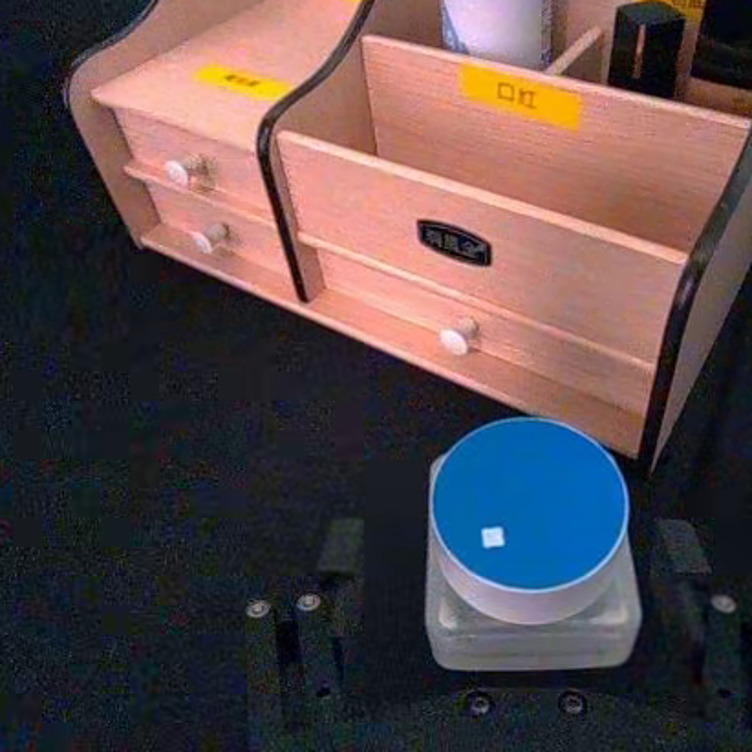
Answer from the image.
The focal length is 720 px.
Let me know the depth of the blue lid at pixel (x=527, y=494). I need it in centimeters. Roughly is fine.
19cm
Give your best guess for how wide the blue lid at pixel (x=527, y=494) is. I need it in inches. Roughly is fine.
2in
